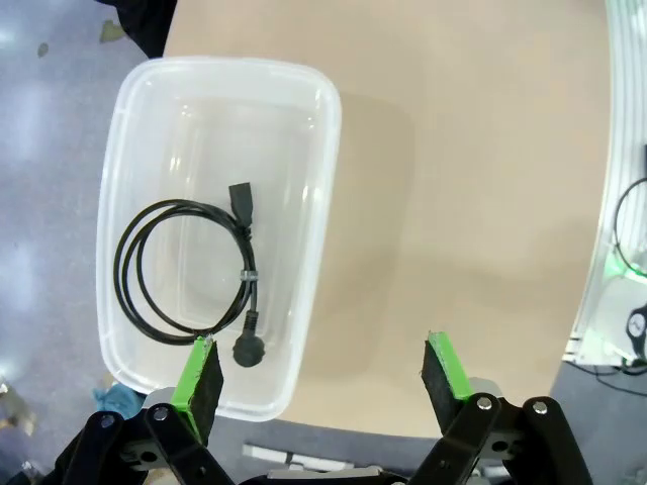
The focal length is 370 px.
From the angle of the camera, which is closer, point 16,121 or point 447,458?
point 447,458

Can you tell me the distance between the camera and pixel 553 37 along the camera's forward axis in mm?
357

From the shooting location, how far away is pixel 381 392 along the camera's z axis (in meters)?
0.447

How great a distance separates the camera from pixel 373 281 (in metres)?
0.423

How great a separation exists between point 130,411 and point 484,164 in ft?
5.210

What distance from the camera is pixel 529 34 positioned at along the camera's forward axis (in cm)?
35.9

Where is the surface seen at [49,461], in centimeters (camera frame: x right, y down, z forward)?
(-184.0, 142.3, 165.4)

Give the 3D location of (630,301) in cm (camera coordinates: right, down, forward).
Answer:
(54.0, 9.1, 47.7)

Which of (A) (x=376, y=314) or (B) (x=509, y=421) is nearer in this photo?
(B) (x=509, y=421)

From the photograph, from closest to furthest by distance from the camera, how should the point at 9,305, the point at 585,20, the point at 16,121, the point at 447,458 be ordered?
the point at 447,458, the point at 585,20, the point at 16,121, the point at 9,305

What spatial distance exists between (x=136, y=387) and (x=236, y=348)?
0.388 feet

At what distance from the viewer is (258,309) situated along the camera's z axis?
1.396ft

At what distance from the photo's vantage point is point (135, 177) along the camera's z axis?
34.3 cm

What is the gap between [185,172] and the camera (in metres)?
0.398

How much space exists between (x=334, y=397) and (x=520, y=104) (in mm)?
439

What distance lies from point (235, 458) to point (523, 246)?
1.408 m

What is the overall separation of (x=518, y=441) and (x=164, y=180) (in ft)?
1.349

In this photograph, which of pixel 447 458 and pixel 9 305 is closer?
pixel 447 458

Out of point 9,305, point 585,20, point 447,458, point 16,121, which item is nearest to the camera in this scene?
point 447,458

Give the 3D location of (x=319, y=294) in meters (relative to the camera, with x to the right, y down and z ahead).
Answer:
(-0.003, 0.053, 0.428)

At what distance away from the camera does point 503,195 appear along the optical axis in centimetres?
39.8

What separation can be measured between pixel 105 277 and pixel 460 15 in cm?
49.9

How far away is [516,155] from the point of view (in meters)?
0.389
